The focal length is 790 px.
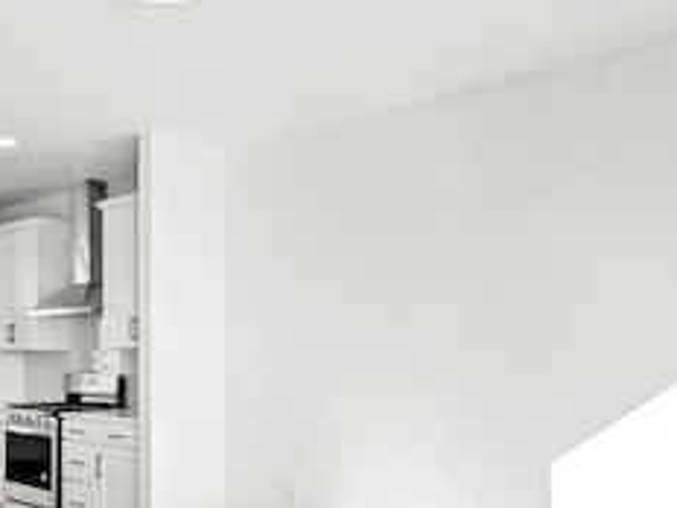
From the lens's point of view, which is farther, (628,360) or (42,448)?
(42,448)

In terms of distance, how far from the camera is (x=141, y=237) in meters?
4.95

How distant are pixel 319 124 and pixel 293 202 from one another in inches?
20.0

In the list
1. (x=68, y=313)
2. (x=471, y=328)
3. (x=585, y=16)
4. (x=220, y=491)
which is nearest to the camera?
(x=585, y=16)

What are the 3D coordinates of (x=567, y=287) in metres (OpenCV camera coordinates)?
(1.07, 0.19, 3.91)

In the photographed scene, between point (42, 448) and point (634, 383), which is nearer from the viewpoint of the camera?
point (634, 383)

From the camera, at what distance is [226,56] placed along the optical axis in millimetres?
3824

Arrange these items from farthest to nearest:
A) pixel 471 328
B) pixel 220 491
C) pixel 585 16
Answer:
pixel 220 491 > pixel 471 328 > pixel 585 16

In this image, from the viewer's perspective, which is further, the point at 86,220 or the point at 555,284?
the point at 86,220

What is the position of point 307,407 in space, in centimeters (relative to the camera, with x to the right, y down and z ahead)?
(-20, 96, 480)

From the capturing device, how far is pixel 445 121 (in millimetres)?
4457

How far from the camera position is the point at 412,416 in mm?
4343

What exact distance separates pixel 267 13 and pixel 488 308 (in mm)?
1821

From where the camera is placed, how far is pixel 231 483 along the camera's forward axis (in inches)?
203

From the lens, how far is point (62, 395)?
6671mm

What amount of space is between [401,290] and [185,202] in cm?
159

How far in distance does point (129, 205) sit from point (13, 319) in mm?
1841

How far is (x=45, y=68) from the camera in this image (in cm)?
385

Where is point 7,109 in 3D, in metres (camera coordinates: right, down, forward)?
(-1.89, -0.80, 4.42)

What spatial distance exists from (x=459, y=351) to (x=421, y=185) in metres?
0.95

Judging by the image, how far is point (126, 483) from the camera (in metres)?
4.90

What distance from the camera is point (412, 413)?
4.35 meters

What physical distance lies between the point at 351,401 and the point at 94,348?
8.92ft
